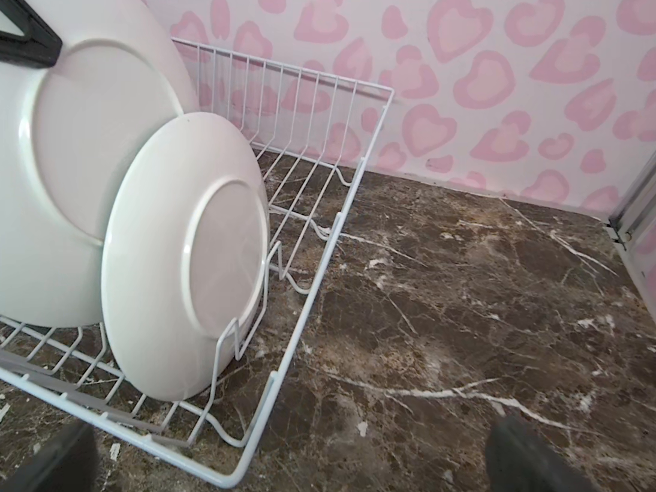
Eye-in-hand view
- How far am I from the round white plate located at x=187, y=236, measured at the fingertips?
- Distance is 16.9 cm.
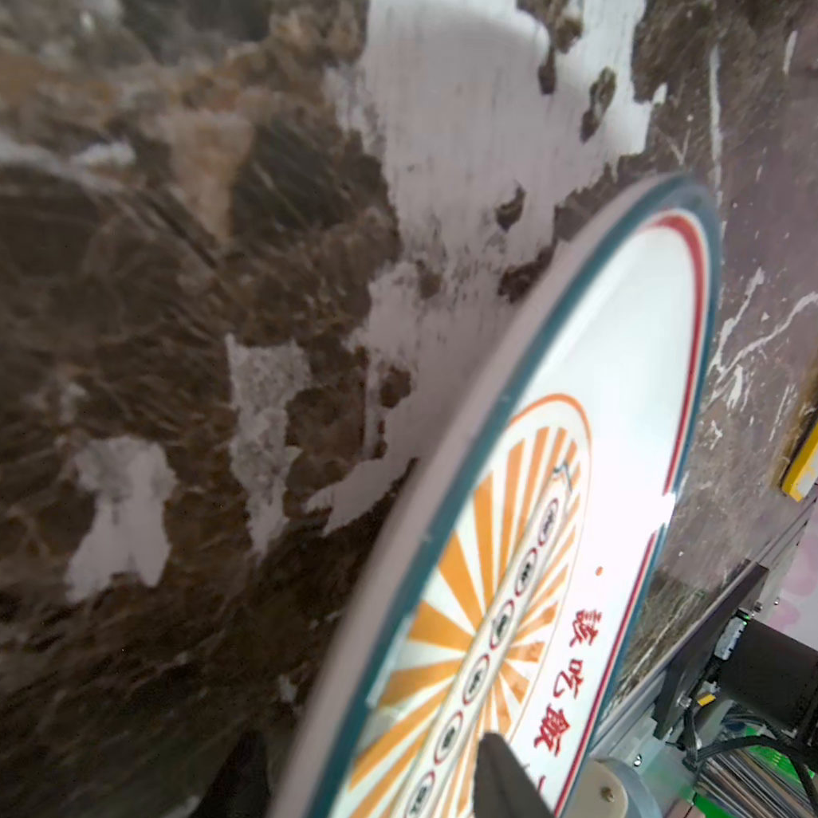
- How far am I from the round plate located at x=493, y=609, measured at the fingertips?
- Distance is 4.3 cm.
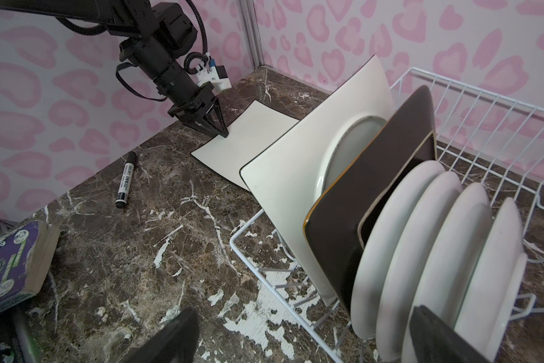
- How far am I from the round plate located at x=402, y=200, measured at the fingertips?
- Distance is 13.1 cm.
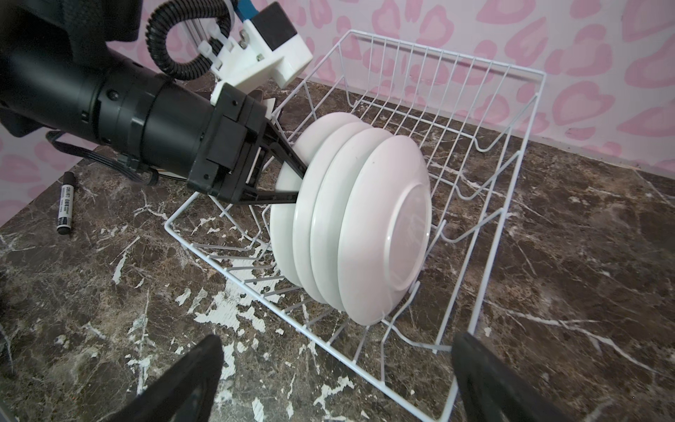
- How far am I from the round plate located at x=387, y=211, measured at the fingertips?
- Distance is 13.2 cm.
